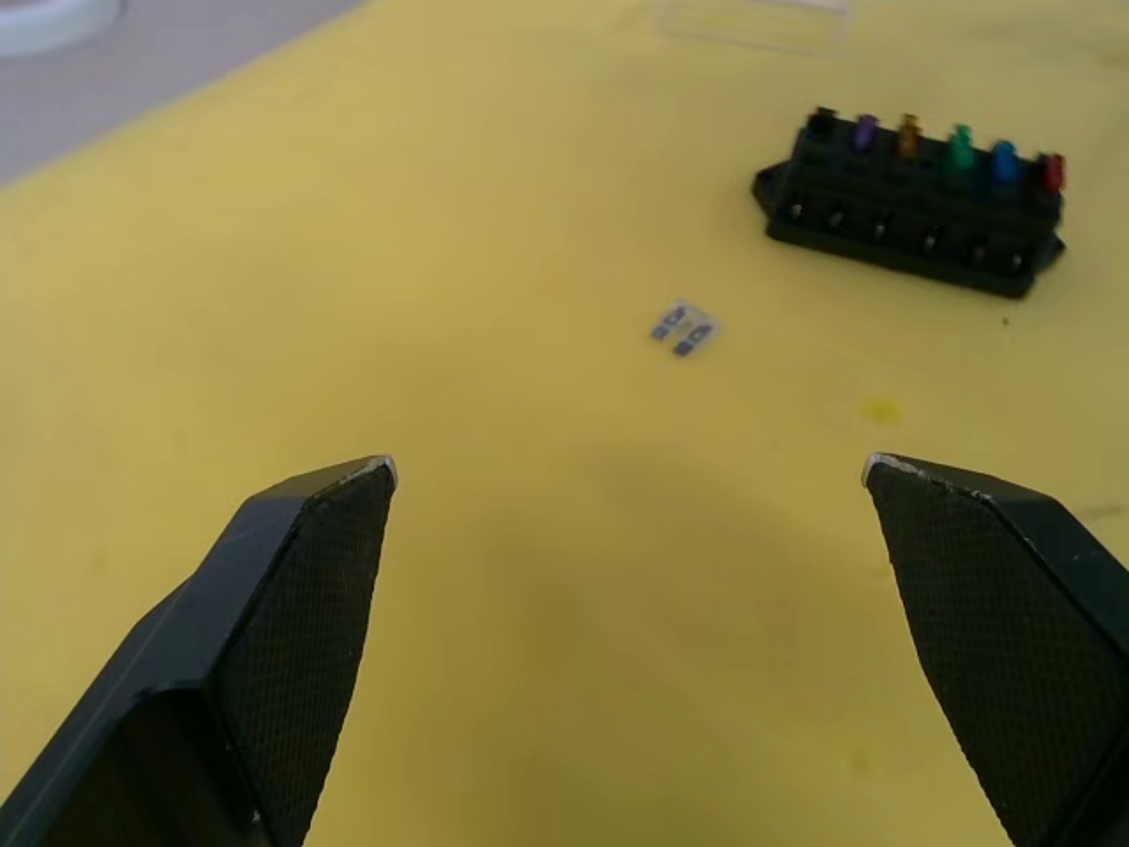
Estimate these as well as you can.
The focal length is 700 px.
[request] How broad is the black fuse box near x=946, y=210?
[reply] 1.9 inches
